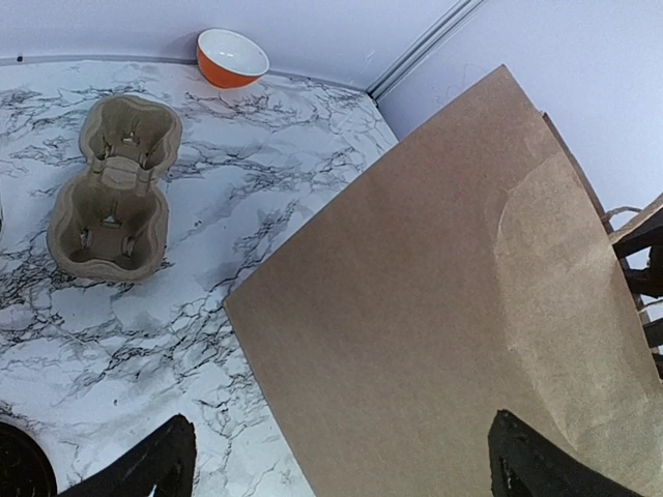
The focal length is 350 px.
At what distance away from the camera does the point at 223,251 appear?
36.2 cm

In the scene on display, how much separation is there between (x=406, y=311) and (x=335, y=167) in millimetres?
405

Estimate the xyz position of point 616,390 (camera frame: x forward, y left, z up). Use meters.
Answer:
(0.117, -0.128, -0.062)

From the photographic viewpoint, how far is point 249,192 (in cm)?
42.0

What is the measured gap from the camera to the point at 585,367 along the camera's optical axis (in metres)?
0.128

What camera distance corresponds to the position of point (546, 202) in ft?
0.442

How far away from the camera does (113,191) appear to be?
267 mm

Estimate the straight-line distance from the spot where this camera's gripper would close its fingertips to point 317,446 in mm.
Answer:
215

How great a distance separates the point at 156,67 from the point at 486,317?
0.517 m

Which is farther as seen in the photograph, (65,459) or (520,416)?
(65,459)

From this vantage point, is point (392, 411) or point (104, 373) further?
point (104, 373)

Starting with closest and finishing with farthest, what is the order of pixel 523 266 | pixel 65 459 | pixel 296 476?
pixel 523 266, pixel 65 459, pixel 296 476

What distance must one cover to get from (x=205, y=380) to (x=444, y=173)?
0.864 ft

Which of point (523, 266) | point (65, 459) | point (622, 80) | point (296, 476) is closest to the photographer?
point (523, 266)

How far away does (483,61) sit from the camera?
63.1 cm

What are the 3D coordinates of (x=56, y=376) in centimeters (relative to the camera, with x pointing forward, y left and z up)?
(20.7, 22.7, -9.7)

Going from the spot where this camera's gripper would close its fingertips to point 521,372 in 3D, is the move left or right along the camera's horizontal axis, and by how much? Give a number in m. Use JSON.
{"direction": "right", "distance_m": 0.088}

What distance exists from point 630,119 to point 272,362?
0.712 metres

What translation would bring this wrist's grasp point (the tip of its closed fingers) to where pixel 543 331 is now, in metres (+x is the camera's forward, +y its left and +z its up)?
(0.048, -0.094, 0.018)

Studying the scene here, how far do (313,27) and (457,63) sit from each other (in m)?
0.338

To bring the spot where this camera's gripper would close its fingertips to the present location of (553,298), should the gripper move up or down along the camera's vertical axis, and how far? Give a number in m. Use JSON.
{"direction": "up", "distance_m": 0.034}

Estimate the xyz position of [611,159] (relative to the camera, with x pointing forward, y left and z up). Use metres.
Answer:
(0.504, -0.516, 0.180)

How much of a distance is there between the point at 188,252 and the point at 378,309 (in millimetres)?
223

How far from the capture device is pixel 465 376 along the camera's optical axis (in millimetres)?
169

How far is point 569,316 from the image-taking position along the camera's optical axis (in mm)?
133

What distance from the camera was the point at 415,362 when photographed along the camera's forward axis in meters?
0.190

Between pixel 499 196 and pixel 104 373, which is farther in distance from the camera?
pixel 104 373
